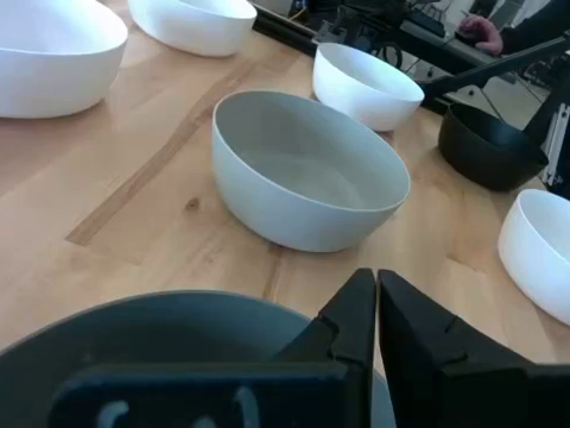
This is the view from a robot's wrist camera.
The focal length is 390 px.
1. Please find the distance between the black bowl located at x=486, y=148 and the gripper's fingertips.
about 42.0 centimeters
